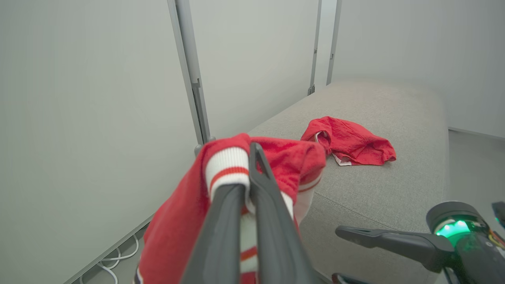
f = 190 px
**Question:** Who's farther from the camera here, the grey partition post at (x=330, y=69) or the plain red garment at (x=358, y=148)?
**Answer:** grey partition post

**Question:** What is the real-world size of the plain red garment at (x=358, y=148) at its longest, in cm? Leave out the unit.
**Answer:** 19.6

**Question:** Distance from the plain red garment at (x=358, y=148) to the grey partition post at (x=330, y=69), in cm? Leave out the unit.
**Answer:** 107.3

